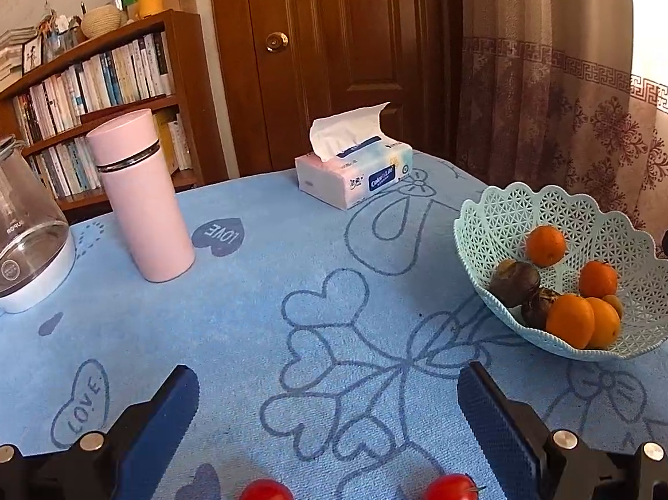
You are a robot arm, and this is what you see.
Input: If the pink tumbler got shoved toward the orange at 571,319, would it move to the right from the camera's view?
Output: Yes
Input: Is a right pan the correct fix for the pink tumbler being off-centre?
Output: No
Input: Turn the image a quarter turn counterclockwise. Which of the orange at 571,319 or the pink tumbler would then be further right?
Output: The orange
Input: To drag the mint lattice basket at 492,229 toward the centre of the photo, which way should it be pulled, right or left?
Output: Left
